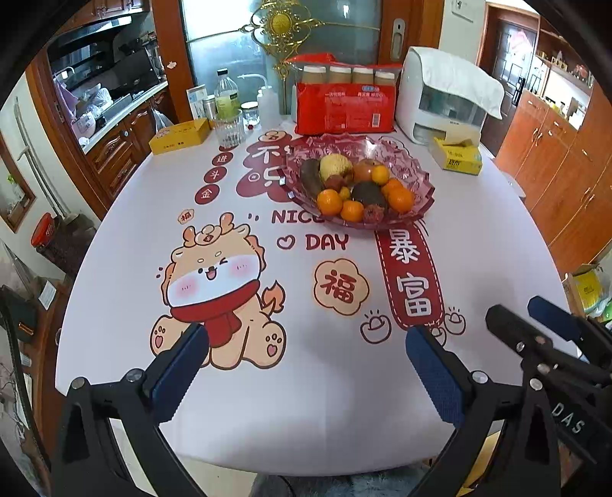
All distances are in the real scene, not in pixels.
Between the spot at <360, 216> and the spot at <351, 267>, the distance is 8.0 cm.
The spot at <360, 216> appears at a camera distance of 35.2 cm.
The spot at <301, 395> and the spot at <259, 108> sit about 67.8 cm from each other.
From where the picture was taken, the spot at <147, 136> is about 132.9 cm away.
